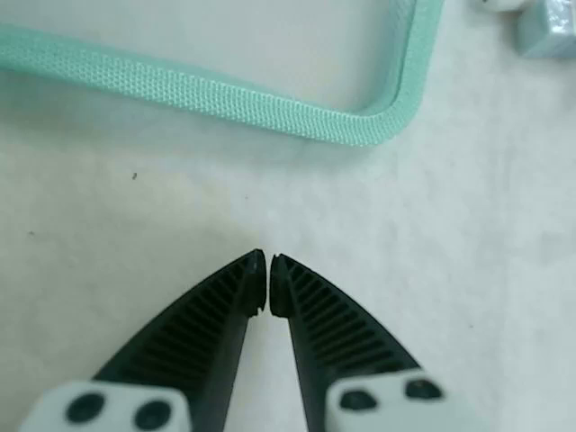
1. Depth estimate for pixel (x=503, y=348), please. (Unit: centimetres) Reply in plain English.
17.7cm, roughly.
2. Say the depth of pixel (x=409, y=271). (Unit: centimetres) Reply in plain English.
Somewhere near 17.2cm.
3. Would pixel (x=538, y=221) be farther from the viewpoint than pixel (x=203, y=354)?
yep
4. i need the depth for pixel (x=451, y=256)
(Unit: centimetres) Reply in plain English.
Looks like 17.5cm.
5. Estimate the distance from the camera to pixel (x=136, y=366). (Unit: centimetres) Reply in plain English.
Approximately 8.8cm.
6. Distance of pixel (x=544, y=320) from the lens in centimetres? Reply in plain English.
Pixel (x=544, y=320) sits about 18.1cm away.
